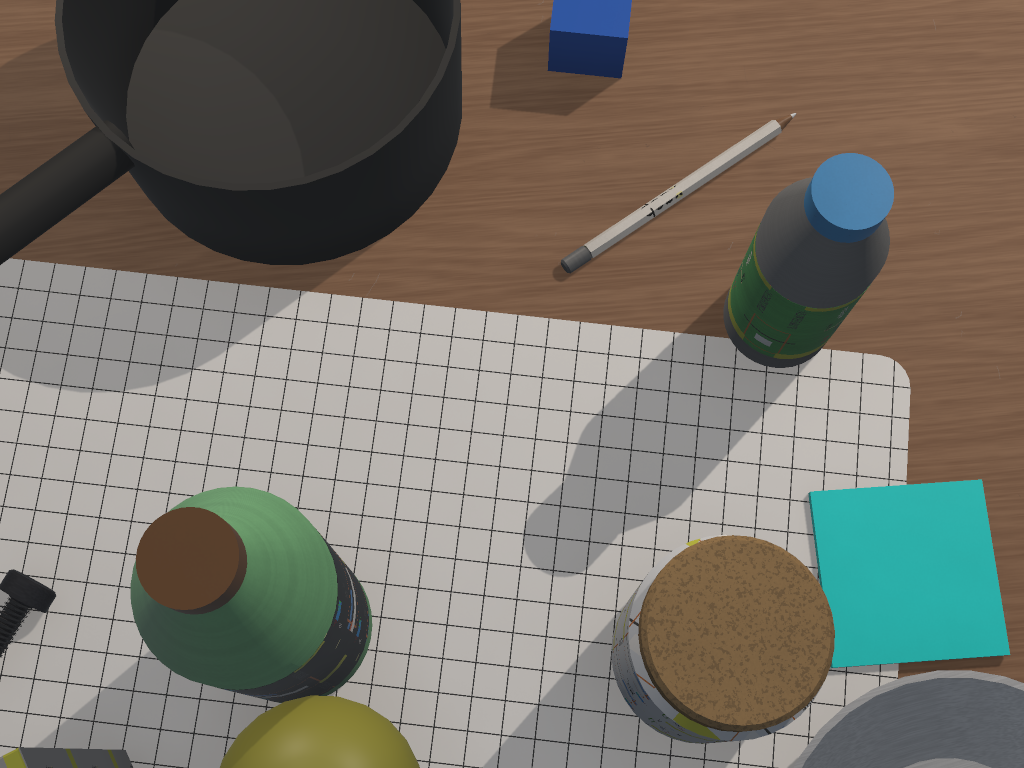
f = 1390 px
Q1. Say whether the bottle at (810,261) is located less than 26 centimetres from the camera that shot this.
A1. no

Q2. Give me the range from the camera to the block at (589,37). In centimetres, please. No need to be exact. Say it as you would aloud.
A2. sixty-four centimetres

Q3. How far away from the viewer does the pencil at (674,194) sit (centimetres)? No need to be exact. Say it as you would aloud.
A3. sixty-six centimetres

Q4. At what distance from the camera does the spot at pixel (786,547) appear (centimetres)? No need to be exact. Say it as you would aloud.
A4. sixty-two centimetres

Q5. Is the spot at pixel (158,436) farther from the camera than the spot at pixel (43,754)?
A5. yes

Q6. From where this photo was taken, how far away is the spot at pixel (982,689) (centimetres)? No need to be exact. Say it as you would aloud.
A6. fifty-eight centimetres

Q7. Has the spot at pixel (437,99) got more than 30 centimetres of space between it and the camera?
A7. yes

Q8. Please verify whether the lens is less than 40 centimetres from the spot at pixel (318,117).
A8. no

